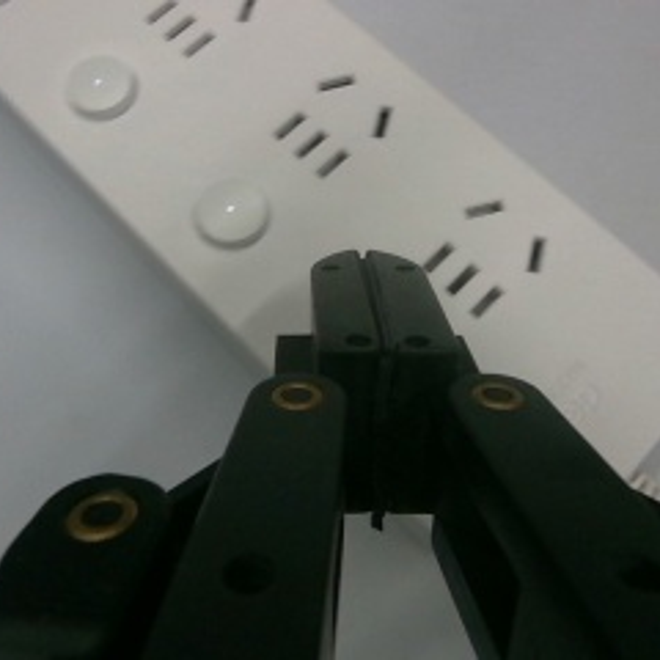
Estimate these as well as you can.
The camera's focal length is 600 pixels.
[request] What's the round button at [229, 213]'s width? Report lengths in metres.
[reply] 0.014 metres
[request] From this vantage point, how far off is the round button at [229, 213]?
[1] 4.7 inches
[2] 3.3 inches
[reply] 1
